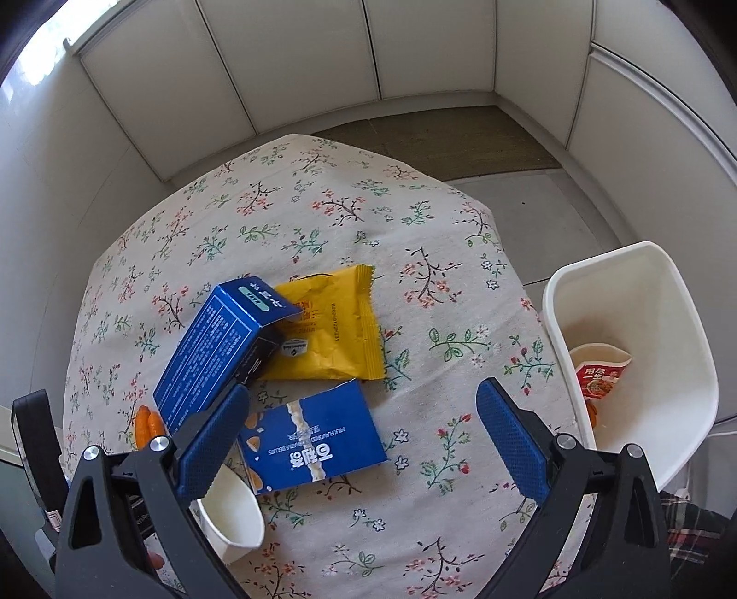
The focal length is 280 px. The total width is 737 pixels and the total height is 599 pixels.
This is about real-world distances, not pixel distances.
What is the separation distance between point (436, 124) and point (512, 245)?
494mm

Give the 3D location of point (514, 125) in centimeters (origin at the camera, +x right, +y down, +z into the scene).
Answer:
(49.6, -58.1, 69.1)

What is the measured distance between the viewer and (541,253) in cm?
48.6

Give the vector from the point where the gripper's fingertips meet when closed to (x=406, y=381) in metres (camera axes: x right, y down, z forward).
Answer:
(0.028, 0.014, 0.050)

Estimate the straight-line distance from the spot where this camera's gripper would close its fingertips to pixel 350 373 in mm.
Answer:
47

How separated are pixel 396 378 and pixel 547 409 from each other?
0.108m

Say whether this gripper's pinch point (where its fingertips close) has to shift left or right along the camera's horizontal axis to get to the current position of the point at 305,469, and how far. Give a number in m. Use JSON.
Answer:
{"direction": "left", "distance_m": 0.036}

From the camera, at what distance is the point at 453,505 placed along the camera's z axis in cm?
14.0

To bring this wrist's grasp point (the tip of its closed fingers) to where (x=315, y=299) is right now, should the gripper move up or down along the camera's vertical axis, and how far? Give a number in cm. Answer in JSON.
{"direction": "up", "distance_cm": 4.0}

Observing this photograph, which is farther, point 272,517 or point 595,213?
point 595,213

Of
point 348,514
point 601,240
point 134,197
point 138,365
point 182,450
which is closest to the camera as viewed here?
point 182,450

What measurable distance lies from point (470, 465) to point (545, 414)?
0.061 m

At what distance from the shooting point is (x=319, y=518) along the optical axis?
0.148 metres

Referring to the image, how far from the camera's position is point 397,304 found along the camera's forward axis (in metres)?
0.206

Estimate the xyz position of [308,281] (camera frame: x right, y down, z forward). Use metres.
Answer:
(-0.038, -0.016, 0.200)

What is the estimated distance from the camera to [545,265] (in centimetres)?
47.2

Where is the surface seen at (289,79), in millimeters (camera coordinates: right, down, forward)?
(-204, -630, 593)

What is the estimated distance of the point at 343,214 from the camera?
0.252 metres

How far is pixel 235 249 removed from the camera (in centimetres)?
25.8

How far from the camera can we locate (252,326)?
163mm

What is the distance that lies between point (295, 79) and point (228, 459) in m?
0.864

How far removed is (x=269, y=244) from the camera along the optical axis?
25.5 centimetres

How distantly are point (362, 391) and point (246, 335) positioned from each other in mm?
83

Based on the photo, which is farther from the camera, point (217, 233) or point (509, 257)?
point (509, 257)

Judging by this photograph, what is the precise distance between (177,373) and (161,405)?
0.100 feet

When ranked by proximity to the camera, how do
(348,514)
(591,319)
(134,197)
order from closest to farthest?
(348,514), (591,319), (134,197)

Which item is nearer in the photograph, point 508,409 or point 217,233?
point 508,409
